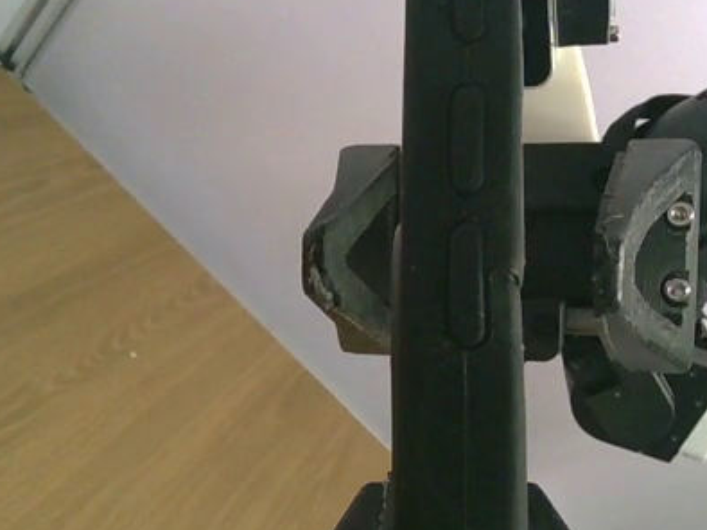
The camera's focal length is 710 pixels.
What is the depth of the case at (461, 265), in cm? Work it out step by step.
Actual size: about 1.1 cm
Endpoints: (398, 264), (523, 267)
Size in pixels = sqrt((523 - 398)^2 + (267 - 264)^2) = 125 px
Distance from the camera = focal length * actual size / size in pixels = 710 * 1.1 / 125 = 6.2 cm
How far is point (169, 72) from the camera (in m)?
0.726
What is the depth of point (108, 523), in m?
0.460
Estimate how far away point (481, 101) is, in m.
0.066
